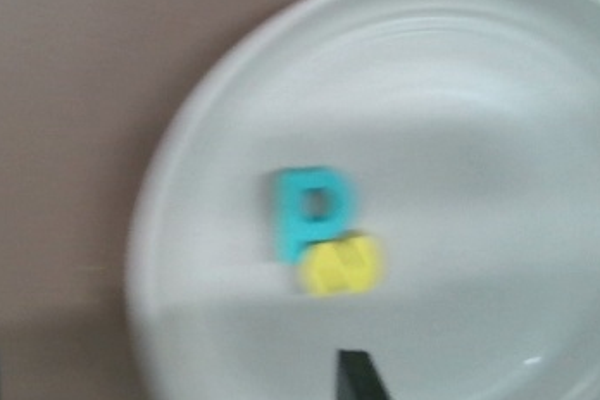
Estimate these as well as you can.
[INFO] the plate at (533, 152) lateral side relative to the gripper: Right
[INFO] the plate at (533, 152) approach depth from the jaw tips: 2.6 inches
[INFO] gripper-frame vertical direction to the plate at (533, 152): Up
